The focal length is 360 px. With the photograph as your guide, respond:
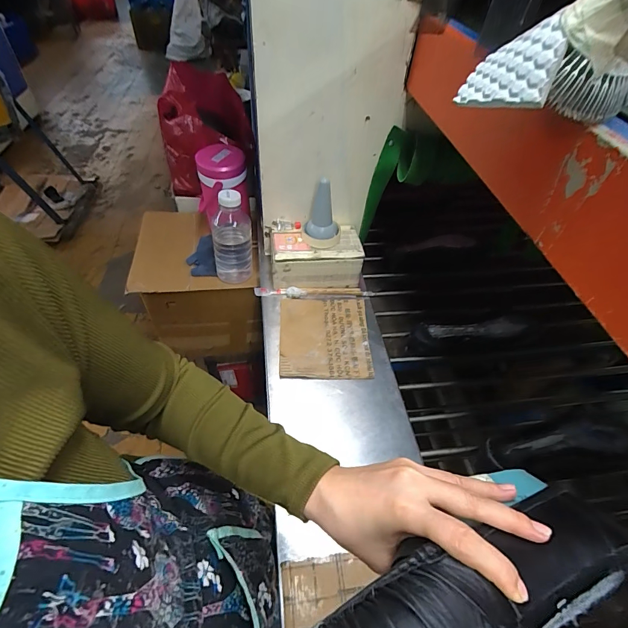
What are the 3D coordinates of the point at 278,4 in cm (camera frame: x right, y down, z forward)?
(-5.1, -44.2, 50.8)

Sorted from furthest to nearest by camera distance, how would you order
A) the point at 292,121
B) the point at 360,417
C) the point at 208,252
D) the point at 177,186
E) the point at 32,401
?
the point at 177,186 > the point at 208,252 > the point at 292,121 > the point at 360,417 > the point at 32,401

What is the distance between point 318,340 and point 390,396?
17.3 centimetres

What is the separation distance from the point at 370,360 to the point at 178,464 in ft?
1.30

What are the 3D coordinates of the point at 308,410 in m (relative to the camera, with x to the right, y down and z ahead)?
(-0.010, 0.167, 0.612)

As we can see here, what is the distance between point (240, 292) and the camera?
92.2cm

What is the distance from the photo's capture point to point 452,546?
0.21 meters

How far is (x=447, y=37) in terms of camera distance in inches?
17.61

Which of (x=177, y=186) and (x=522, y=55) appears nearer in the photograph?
(x=522, y=55)

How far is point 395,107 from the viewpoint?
0.65 m

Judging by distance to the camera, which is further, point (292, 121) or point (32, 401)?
point (292, 121)

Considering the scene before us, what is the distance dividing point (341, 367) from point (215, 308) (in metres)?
0.45

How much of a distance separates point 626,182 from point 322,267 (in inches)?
21.61

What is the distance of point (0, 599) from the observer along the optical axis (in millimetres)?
130

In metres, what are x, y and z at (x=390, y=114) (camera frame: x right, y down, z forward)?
(0.143, -0.371, 0.662)

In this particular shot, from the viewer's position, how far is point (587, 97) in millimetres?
262

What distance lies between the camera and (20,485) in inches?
5.67

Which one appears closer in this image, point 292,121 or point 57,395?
point 57,395

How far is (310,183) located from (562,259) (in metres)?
0.56

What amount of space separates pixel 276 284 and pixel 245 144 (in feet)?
1.58

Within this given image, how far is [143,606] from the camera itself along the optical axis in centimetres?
16.9

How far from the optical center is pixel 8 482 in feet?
0.46

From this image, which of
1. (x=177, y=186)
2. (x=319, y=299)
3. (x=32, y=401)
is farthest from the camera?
(x=177, y=186)
